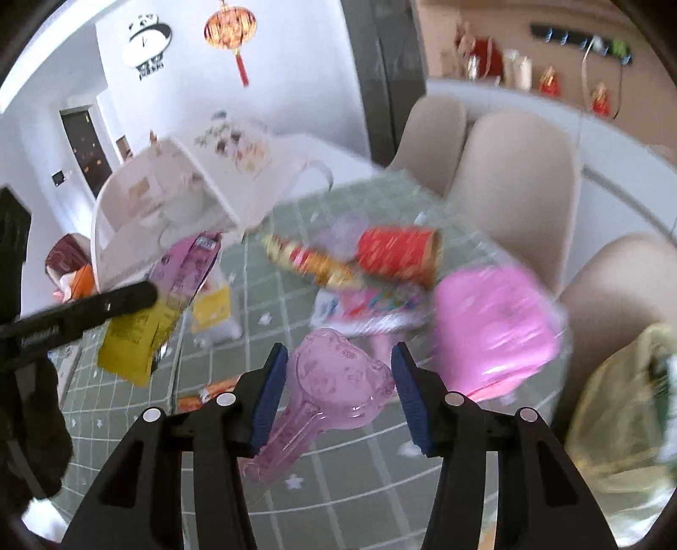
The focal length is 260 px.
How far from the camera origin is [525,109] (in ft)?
1.909

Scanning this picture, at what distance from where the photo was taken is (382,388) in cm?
10.5

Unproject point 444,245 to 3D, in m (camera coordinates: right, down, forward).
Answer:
(0.144, -0.054, 0.331)

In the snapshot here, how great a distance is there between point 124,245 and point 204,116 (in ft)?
4.774

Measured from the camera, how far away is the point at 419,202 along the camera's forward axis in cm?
41.7

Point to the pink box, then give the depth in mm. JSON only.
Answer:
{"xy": [495, 330], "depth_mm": 133}

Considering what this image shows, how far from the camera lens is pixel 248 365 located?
25.6 centimetres

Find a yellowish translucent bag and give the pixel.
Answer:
(622, 406)

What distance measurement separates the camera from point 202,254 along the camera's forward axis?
0.542 feet

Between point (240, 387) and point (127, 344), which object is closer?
point (240, 387)

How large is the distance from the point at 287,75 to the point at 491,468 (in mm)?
2139

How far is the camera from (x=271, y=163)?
57.6 cm

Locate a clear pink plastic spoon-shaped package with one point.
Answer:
[330, 389]

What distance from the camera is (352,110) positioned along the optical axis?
5.695ft

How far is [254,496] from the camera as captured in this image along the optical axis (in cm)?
15.9

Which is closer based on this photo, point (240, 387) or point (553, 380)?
point (240, 387)

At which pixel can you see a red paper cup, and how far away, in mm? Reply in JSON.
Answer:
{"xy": [397, 256], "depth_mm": 260}

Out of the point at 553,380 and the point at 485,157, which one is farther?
the point at 485,157

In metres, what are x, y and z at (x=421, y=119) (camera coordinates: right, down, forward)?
(0.352, -0.702, 0.910)

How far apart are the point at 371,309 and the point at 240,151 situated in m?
0.481

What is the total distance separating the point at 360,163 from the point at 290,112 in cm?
147.3

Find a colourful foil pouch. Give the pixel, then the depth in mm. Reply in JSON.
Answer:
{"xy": [372, 306], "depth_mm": 272}
